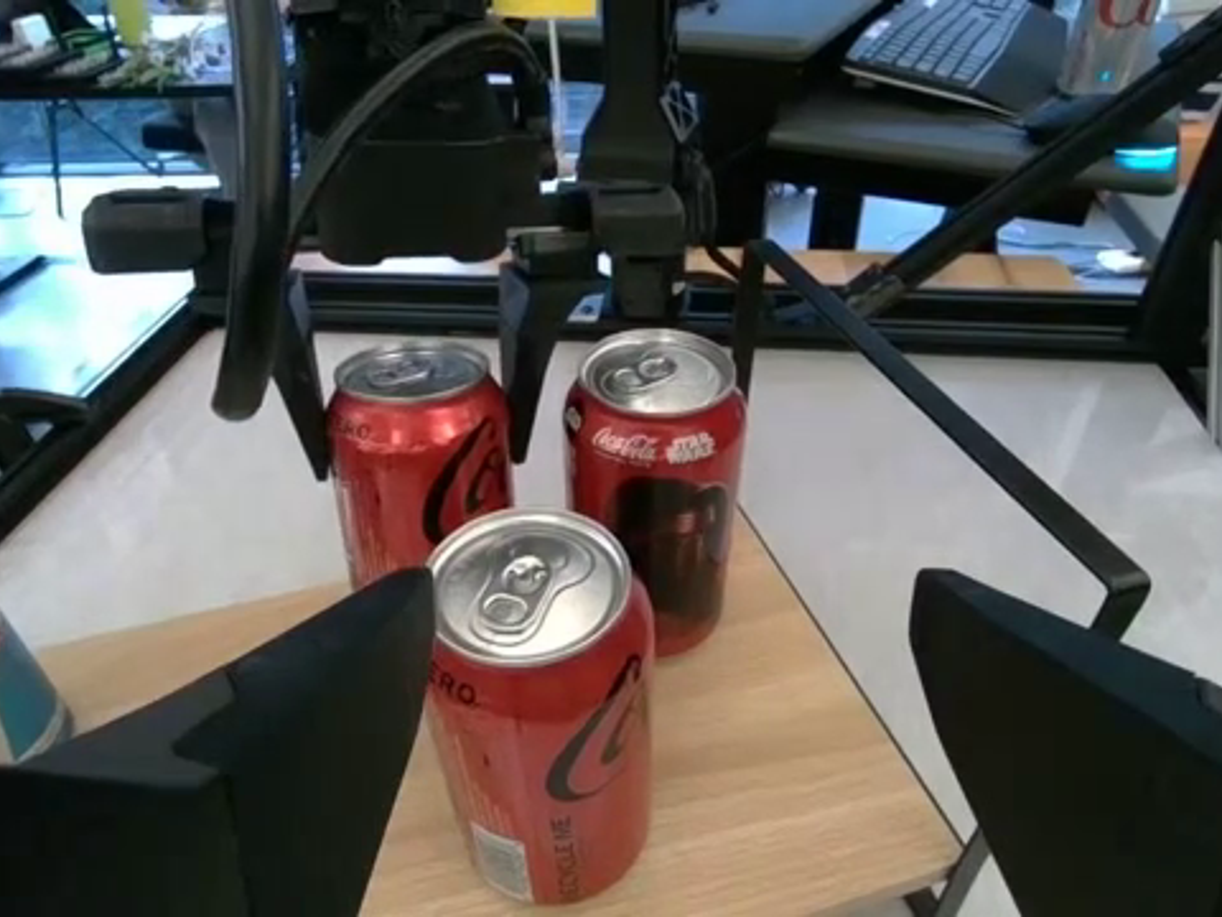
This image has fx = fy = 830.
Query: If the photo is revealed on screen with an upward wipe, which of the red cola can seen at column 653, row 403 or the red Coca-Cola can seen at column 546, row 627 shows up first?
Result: the red Coca-Cola can
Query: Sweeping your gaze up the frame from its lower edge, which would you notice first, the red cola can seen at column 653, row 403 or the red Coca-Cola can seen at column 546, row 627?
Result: the red Coca-Cola can
